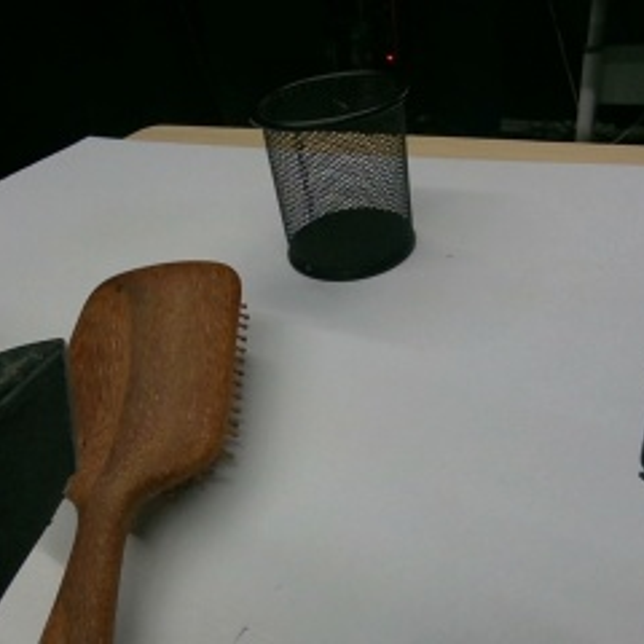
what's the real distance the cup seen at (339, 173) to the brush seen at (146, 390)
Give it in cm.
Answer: ~15.6 centimetres
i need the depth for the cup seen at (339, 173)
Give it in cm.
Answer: Close to 31.1 centimetres.
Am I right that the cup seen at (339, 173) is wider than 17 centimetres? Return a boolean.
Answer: False
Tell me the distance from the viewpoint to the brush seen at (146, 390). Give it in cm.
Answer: About 23.1 centimetres from the camera.
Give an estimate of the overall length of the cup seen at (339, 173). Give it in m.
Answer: 0.124 metres end to end.
